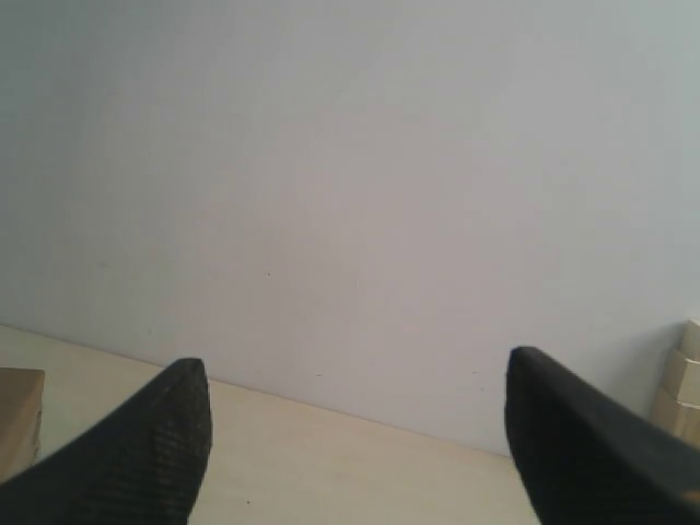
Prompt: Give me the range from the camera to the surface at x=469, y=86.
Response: ~590 millimetres

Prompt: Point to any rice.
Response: I can't spot any rice.

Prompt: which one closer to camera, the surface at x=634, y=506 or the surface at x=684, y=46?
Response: the surface at x=634, y=506

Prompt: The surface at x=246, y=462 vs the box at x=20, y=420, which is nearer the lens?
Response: the box at x=20, y=420

